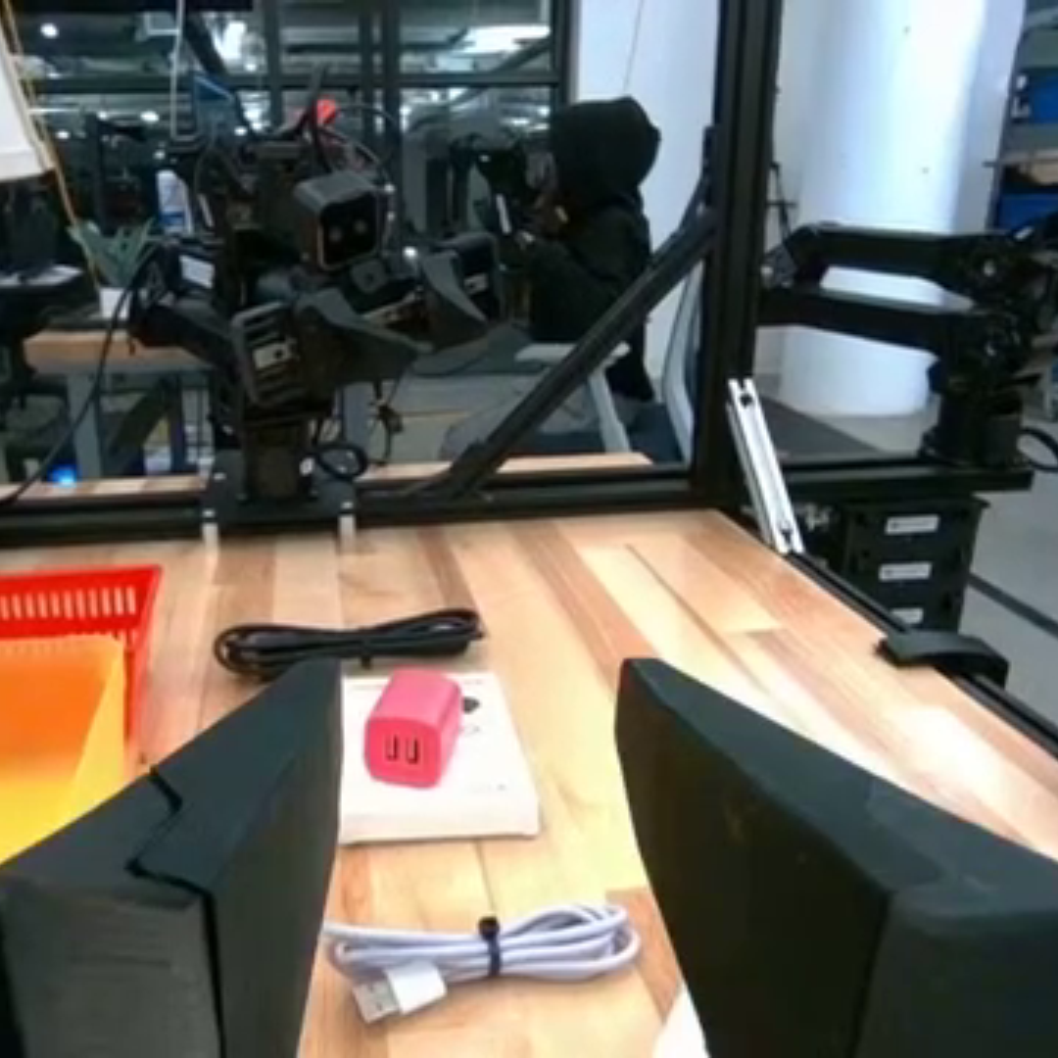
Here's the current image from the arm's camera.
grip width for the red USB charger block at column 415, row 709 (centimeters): 4
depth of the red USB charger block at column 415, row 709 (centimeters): 39
